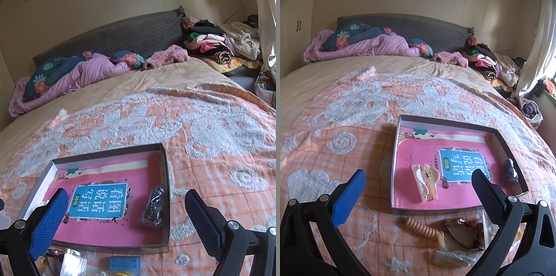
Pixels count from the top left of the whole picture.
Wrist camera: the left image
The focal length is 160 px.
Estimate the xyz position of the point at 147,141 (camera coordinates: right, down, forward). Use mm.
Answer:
(27, 8, 441)

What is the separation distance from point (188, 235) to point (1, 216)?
466mm

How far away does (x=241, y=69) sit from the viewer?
122.5 centimetres

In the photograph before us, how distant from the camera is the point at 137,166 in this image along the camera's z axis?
0.36 metres

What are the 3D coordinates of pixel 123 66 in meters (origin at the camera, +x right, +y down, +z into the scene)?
(-0.122, -0.671, 1.419)

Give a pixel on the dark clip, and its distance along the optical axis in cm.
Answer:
(152, 208), 23.1 cm

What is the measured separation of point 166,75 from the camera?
3.291ft

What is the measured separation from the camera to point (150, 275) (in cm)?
17.0

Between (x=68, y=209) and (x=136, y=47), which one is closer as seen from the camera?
(x=68, y=209)

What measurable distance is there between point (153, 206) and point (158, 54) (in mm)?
1465

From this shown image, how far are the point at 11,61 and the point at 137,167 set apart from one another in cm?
308.5

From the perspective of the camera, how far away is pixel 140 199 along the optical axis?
286 mm

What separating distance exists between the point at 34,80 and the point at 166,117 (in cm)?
137.4

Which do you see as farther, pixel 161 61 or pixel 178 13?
pixel 178 13

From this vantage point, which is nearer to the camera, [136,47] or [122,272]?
[122,272]

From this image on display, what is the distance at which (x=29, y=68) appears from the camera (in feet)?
6.83

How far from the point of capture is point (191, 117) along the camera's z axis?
0.49m

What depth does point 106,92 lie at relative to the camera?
3.305ft
